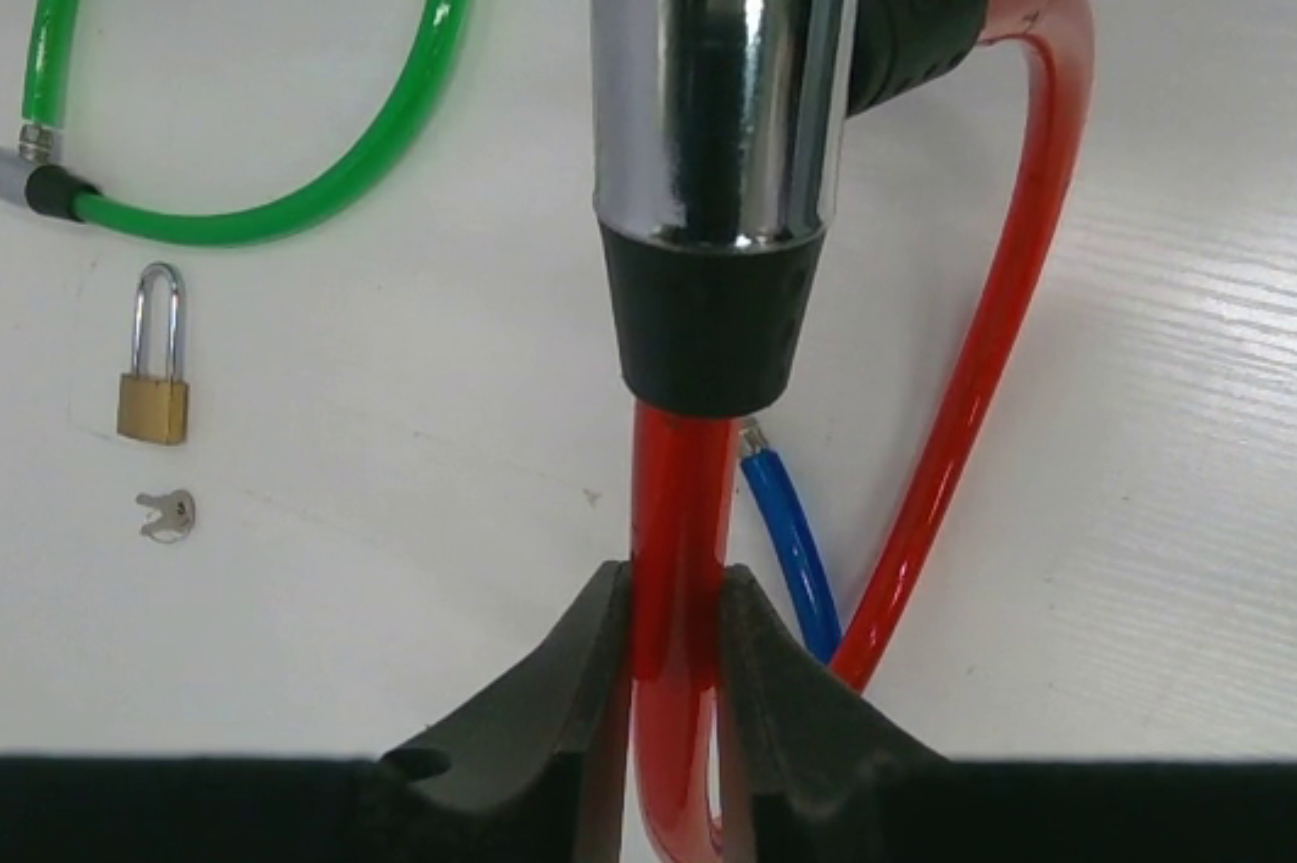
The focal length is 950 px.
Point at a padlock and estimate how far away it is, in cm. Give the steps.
Pixel: (157, 401)
Edge pixels: (151, 441), (163, 264)
Size in pixels = √((163 - 151)² + (441 - 264)²) = 177 px
Physical size ≈ 7.3 cm
Depth = focal length · physical size / size in pixels = 950 · 7.3 / 177 = 39.2 cm
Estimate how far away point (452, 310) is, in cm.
33.6
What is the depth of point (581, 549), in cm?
32.7
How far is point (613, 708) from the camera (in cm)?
9.8
